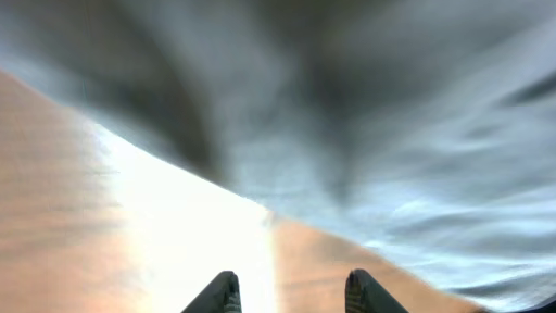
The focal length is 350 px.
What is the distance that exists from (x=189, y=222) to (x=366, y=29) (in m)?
0.106

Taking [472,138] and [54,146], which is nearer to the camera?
[54,146]

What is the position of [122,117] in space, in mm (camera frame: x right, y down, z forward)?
(-52, -13, 120)

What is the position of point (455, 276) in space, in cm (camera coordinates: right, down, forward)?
(13.2, 8.9, 25.4)

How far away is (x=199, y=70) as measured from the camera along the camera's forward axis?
0.116m

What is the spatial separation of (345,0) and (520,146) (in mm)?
134

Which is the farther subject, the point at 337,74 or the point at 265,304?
the point at 265,304

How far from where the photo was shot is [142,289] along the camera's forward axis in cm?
17.5

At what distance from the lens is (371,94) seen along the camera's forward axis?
0.137 m

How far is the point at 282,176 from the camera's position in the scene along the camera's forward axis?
0.153m

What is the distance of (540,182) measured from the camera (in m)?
0.203

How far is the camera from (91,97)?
0.113 m

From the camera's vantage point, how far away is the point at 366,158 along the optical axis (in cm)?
15.8

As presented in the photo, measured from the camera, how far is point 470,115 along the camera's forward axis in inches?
6.22

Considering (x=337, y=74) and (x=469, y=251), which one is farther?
(x=469, y=251)

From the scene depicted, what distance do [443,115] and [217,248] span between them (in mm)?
121

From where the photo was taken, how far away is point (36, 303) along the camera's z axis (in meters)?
0.162

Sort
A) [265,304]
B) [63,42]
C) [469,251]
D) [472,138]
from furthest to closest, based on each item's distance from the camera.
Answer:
[469,251]
[265,304]
[472,138]
[63,42]

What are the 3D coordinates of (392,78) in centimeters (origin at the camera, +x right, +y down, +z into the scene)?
(4.4, -3.0, 13.5)

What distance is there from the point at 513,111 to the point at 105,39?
6.84 inches

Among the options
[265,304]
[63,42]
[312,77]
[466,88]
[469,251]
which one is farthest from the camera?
[469,251]

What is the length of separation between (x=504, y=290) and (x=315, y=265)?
200mm
